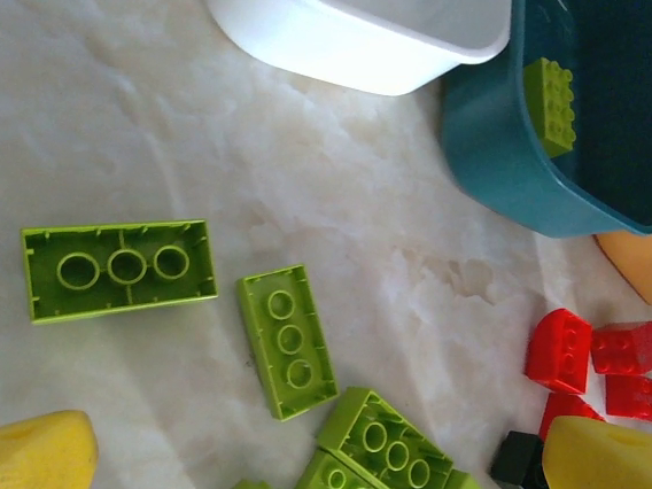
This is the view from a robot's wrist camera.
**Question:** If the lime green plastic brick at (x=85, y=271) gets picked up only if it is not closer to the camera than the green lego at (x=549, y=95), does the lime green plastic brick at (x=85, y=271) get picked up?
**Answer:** no

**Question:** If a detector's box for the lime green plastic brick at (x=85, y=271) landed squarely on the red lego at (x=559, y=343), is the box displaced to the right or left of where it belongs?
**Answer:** right

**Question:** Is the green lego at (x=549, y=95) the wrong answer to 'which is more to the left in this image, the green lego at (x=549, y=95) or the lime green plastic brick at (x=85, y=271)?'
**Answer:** yes

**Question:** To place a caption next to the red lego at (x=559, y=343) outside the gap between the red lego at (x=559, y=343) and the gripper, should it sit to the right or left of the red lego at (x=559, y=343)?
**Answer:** right

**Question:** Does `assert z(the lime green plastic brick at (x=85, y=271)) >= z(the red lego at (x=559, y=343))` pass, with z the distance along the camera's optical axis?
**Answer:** no

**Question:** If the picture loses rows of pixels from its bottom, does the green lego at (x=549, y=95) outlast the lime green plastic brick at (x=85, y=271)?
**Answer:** yes

